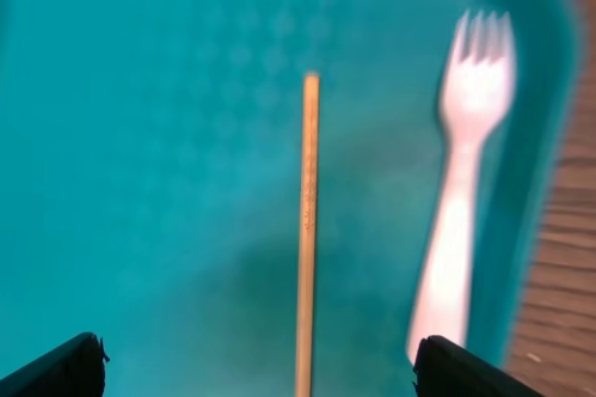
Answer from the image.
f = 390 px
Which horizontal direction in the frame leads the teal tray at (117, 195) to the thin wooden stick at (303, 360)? right
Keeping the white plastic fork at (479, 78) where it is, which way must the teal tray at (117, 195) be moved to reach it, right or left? right
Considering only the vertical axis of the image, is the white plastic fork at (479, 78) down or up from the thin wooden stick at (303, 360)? up
